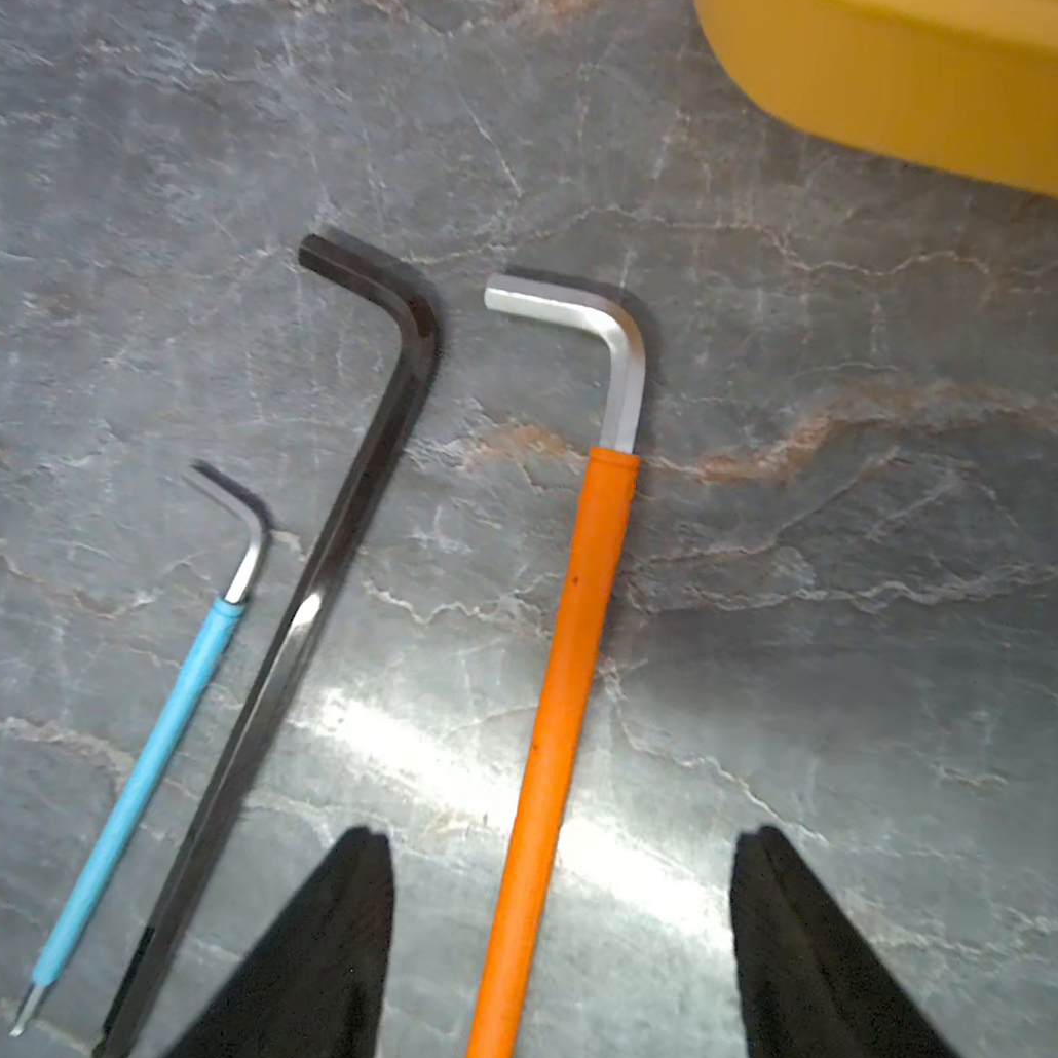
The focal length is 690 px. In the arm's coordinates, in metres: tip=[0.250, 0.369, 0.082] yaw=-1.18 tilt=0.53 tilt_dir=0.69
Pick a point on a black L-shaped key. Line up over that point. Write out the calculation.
Black L-shaped key: at (308, 607)
Spot straight below the gripper: (601, 729)
Error right in the picture ≈ -0.071 m
Error up in the picture ≈ 0.025 m
Picture right, in the arm's axes = (cos(yaw), sin(yaw)) = (cos(-1.18), sin(-1.18)) = (0.381, -0.925)
Picture up, in the arm's axes = (-sin(yaw), cos(yaw)) = (0.925, 0.381)
Move = error right · picture right + error up · picture up = -0.071 · (0.381, -0.925) + 0.025 · (0.925, 0.381) = (-0.004, 0.075) m
New position = tip + move = (0.250, 0.369) + (-0.004, 0.075) = (0.246, 0.444) m
Distance to move = √((-0.004)² + 0.075²) = 0.075 m
Already lined up (within 0.02 m)? 0.075 ≥ 0.02, so no
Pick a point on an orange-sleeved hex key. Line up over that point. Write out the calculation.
Orange-sleeved hex key: at (567, 647)
Spot straight below the gripper: (601, 729)
Error right in the picture ≈ -0.006 m
Error up in the picture ≈ 0.019 m
Picture right, in the arm's axes = (cos(yaw), sin(yaw)) = (cos(-1.18), sin(-1.18)) = (0.381, -0.925)
Picture up, in the arm's axes = (-sin(yaw), cos(yaw)) = (0.925, 0.381)
Move = error right · picture right + error up · picture up = -0.006 · (0.381, -0.925) + 0.019 · (0.925, 0.381) = (0.015, 0.013) m
New position = tip + move = (0.250, 0.369) + (0.015, 0.013) = (0.265, 0.382) m
Distance to move = √(0.015² + 0.013²) = 0.01985 m
Already lined up (within 0.02 m)? 0.01985 < 0.02, so yes
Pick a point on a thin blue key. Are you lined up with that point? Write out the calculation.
Thin blue key: at (161, 754)
Spot straight below the gripper: (601, 729)
Error right in the picture ≈ -0.110 m
Error up in the picture ≈ -0.011 m
Picture right, in the arm's axes = (cos(yaw), sin(yaw)) = (cos(-1.18), sin(-1.18)) = (0.381, -0.925)
Picture up, in the arm's axes = (-sin(yaw), cos(yaw)) = (0.925, 0.381)
Move = error right · picture right + error up · picture up = -0.110 · (0.381, -0.925) + (-0.011) · (0.925, 0.381) = (-0.052, 0.098) m
New position = tip + move = (0.250, 0.369) + (-0.052, 0.098) = (0.198, 0.467) m
Distance to move = √((-0.052)² + 0.098²) = 0.111 m
Lined up (within 0.02 m)? 0.111 ≥ 0.02, so no
